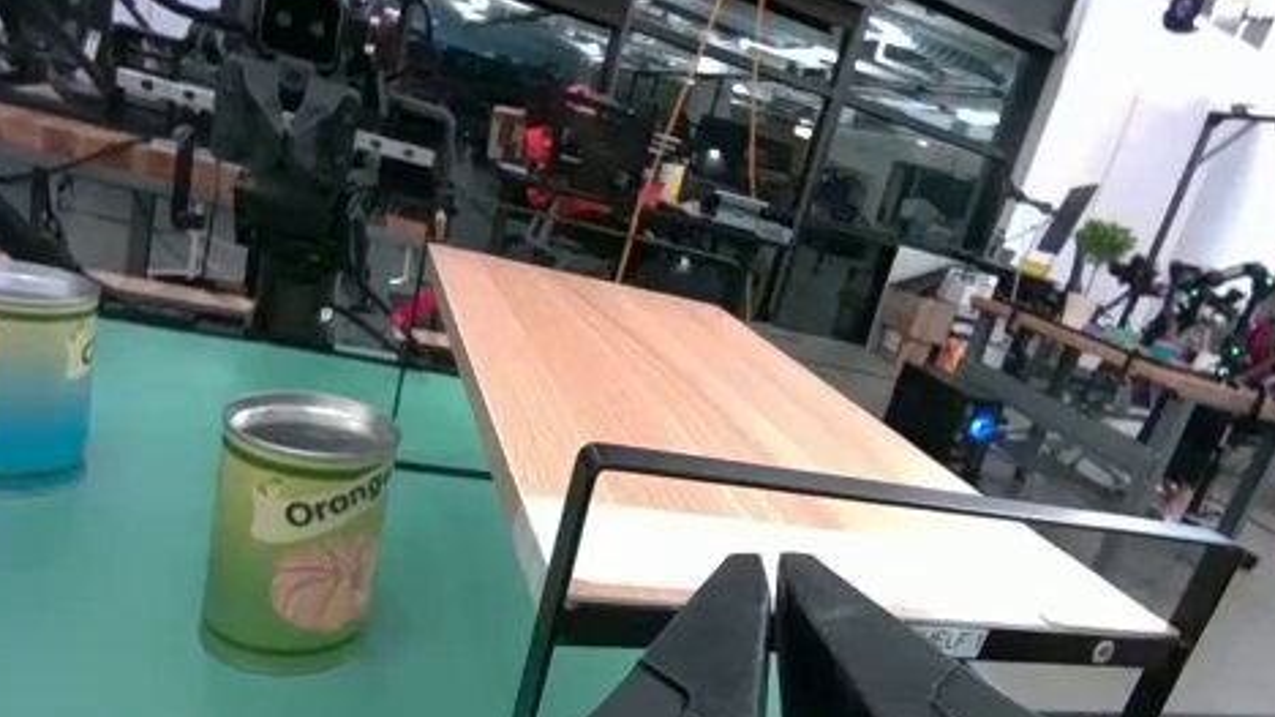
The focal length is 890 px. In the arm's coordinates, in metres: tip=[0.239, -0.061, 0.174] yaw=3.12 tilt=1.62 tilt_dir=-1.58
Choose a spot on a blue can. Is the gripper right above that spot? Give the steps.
Blue can: pixel (6, 369)
Going straight down, the gripper lands: below the picture
Error right in the picture ≈ -0.301 m
Error up in the picture ≈ 0.291 m
Picture right, in the arm's axes = (cos(yaw), sin(yaw)) = (cos(3.12), sin(3.12)) = (-1.000, 0.022)
Picture up, in the arm's axes = (-sin(yaw), cos(yaw)) = (-0.022, -1.000)
Move = error right · picture right + error up · picture up = -0.301 · (-1.000, 0.022) + 0.291 · (-0.022, -1.000) = (0.295, -0.298) m
Target = tip + move = (0.239, -0.061) + (0.295, -0.298) = (0.534, -0.359) m
Length of the move = √(0.295² + (-0.298)²) = 0.419 m
Lined up (within 0.02 m)? 0.419 ≥ 0.02, so no
